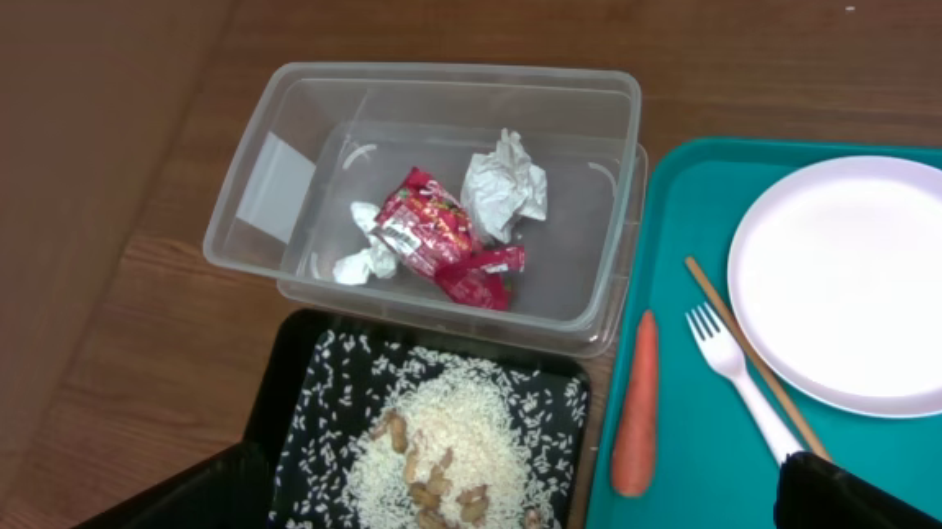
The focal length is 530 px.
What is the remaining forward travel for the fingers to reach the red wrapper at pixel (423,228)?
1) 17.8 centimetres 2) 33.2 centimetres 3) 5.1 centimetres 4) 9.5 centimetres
2)
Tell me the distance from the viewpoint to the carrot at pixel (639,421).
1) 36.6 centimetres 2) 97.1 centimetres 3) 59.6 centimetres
1)
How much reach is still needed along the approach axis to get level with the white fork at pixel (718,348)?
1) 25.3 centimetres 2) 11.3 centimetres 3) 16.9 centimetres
1)
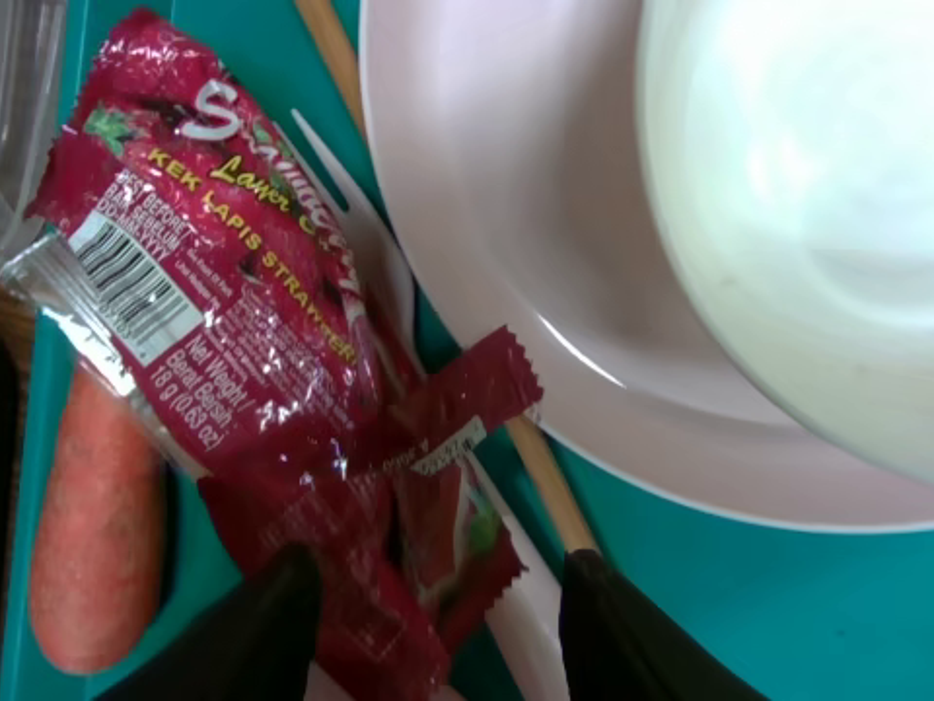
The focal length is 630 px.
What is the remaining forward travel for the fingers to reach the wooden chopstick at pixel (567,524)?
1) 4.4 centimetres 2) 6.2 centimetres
1)
